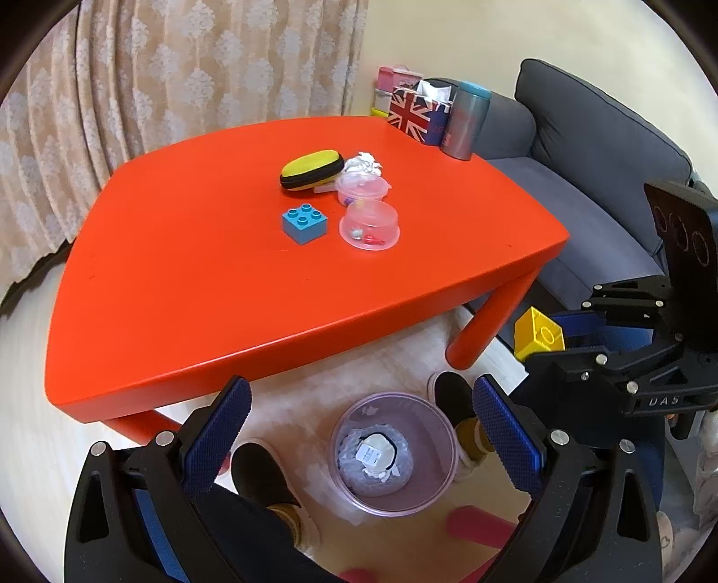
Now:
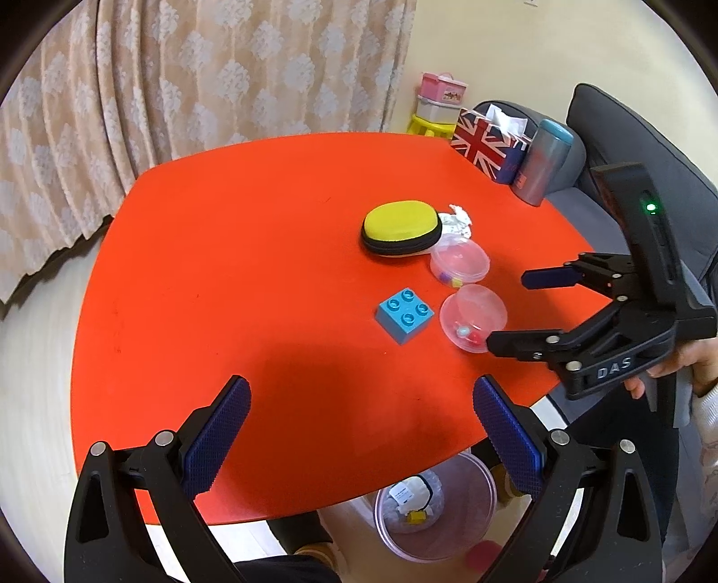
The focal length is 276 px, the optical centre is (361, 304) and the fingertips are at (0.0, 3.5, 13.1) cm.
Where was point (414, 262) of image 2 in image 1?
[324, 195]
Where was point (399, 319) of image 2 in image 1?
[295, 221]
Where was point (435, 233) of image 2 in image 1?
[335, 165]
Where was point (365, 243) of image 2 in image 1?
[281, 183]
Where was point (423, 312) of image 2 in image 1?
[317, 217]
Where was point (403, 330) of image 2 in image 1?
[298, 228]
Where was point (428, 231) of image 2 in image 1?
[327, 163]
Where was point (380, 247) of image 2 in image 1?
[288, 181]
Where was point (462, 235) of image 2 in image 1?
[369, 172]
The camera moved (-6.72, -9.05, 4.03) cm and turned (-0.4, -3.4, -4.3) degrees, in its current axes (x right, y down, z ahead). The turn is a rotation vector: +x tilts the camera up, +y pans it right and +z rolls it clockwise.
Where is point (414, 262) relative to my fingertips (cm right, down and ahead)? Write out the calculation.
In image 1: (324, 195)
Lens distortion: too large to triangulate
Estimated depth ≈ 26.5 cm
Right of the camera = (x - centre x) × depth / focal length = (414 - 361) × 26.5 / 276 = 5.1 cm
Down from the camera = (y - centre y) × depth / focal length = (262 - 304) × 26.5 / 276 = -4.0 cm
From the fingertips = (right, down, depth) - fingertips = (5.1, -4.0, 26.5) - (0.0, 3.5, 13.1) = (5.1, -7.5, 13.4) cm
Between the fingers? no
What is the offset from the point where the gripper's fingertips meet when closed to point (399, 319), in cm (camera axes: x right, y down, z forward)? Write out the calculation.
In image 1: (295, 221)
Lens distortion: small
Without the rotation = (295, 221) rotated by (0.4, 3.4, 4.3) degrees = (318, 216)
Disparity in y = 216 - 319 = -103 px
Pixels from centre = 216 - 304 = -88 px
Depth = (focal length × move down - pixels from centre × move ahead) / disparity = (276 × (-9.05) - (-88) × 4.03) / (-103) = (-2497.8 - (-354.64)) / (-103) = -2143.16 / (-103) = 20.8 cm
Right of the camera = (x - centre x) × depth / focal length = (399 - 361) × 20.8 / 276 = 2.9 cm
Down from the camera = (y - centre y) × depth / focal length = (319 - 304) × 20.8 / 276 = 1.1 cm
From the fingertips = (right, down, depth) - fingertips = (2.9, 1.1, 20.8) - (0.0, 3.5, 13.1) = (2.9, -2.4, 7.7) cm
Between the fingers? no
